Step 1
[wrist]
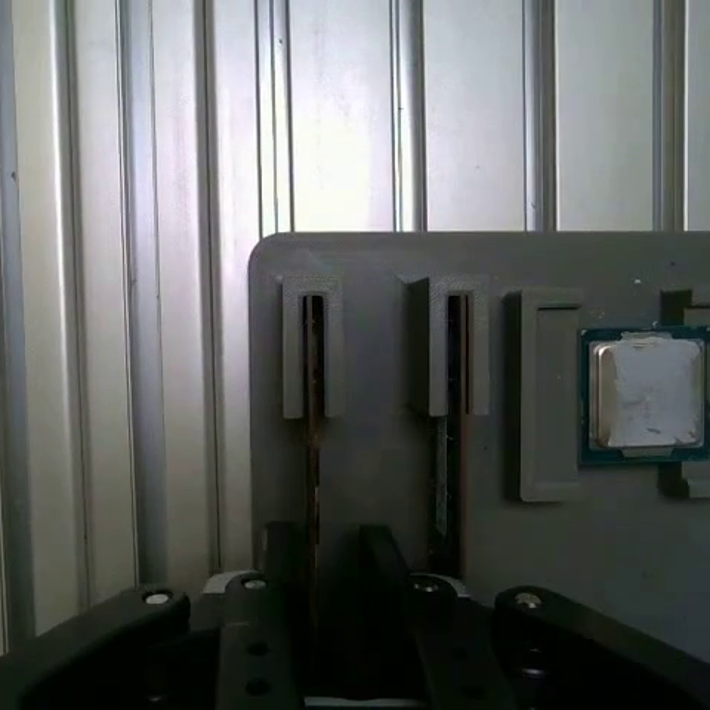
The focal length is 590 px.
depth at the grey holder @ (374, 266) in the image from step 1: 16 cm
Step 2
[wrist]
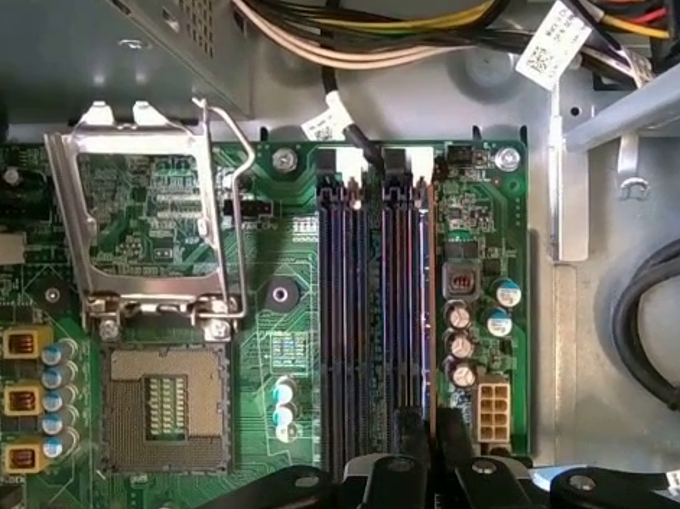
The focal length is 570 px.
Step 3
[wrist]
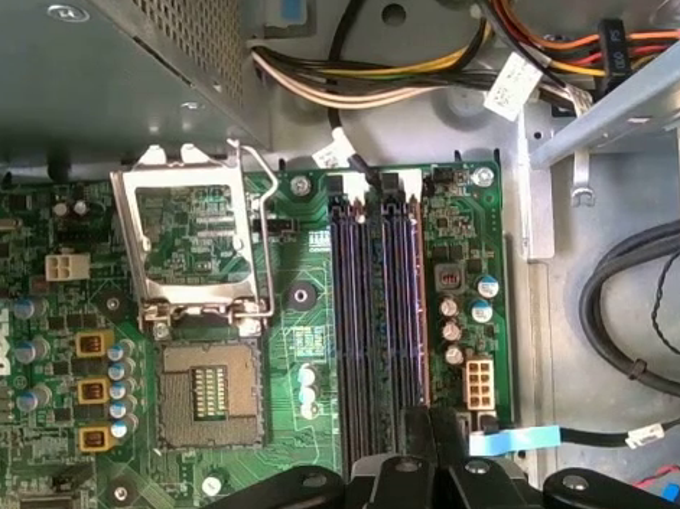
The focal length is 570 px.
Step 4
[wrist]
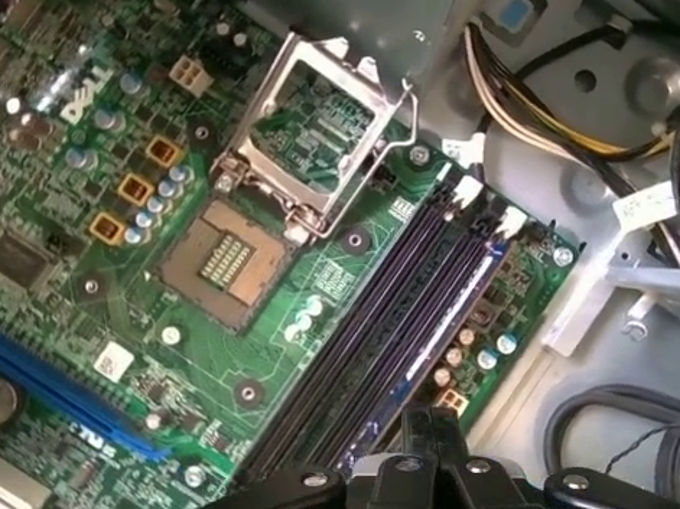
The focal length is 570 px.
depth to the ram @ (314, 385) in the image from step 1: 14 cm
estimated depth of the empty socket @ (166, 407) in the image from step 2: 18 cm
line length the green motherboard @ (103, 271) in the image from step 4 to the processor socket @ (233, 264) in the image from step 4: 5 cm
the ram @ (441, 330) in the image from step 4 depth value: 22 cm
